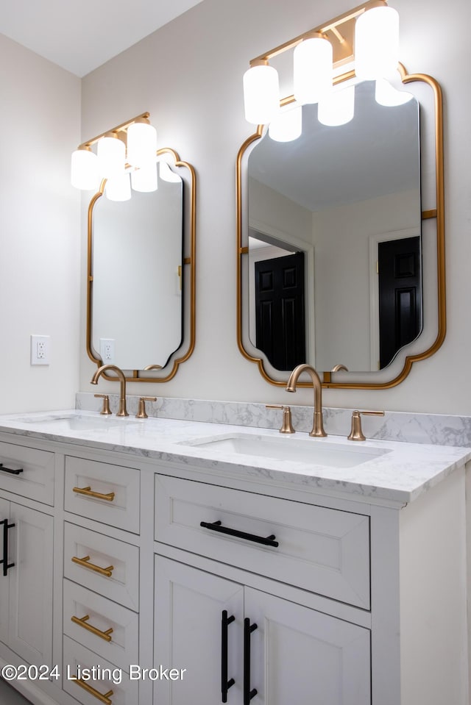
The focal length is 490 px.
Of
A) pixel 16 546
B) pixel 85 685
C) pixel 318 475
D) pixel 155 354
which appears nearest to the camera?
pixel 318 475

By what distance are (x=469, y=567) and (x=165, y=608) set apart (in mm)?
742

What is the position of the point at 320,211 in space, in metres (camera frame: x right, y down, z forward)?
(0.26, -0.43, 1.48)

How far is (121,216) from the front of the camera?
2.09 m

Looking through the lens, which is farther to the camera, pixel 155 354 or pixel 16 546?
pixel 155 354

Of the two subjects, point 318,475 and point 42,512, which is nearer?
point 318,475

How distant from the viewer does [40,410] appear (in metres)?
2.11

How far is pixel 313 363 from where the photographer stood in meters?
1.49

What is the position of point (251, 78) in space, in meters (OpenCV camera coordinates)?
(0.05, -0.86, 1.53)

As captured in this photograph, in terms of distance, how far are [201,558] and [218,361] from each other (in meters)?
0.79

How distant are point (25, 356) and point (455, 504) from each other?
5.61 feet

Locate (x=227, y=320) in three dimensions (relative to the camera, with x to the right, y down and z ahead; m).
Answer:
(-0.03, -0.11, 1.73)

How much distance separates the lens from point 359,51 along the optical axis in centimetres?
134

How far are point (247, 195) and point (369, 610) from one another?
131 centimetres

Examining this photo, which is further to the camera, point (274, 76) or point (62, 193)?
point (62, 193)

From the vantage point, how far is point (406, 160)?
132 centimetres

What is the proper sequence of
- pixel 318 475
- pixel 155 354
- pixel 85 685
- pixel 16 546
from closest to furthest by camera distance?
pixel 318 475
pixel 85 685
pixel 16 546
pixel 155 354

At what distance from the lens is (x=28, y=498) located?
5.00 ft

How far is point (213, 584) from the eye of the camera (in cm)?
105

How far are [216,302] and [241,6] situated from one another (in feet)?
3.46

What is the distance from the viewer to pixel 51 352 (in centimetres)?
215

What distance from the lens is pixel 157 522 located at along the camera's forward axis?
1.16 metres

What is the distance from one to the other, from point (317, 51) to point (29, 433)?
4.64 ft
